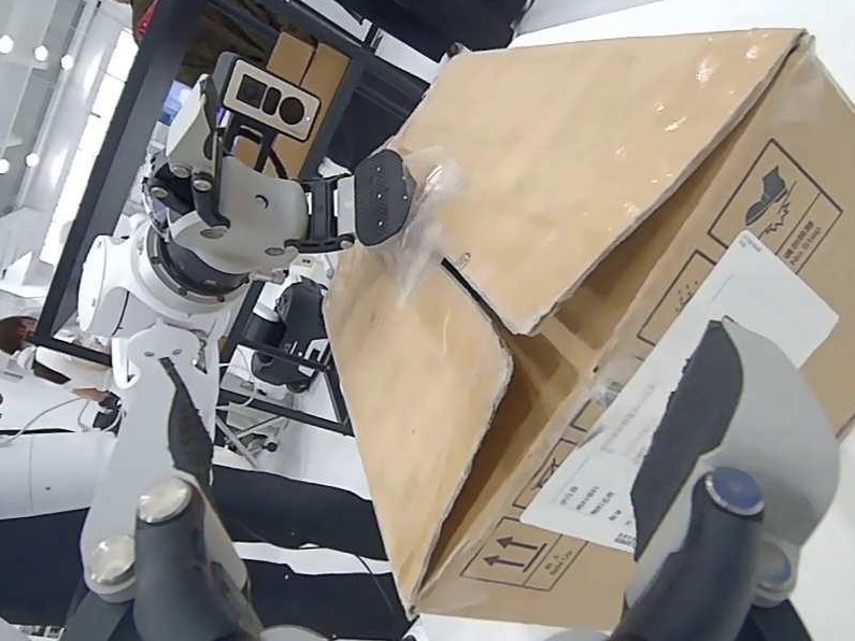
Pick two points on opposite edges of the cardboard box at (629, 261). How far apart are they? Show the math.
Real span ≈ 25.2 cm
Opposite edges: (369, 480), (838, 87)
Span in pixels = √((838 − 369)² + (480 − 87)²) = 612 px
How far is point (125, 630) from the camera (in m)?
0.07
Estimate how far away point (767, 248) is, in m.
0.18
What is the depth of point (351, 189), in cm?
31.7
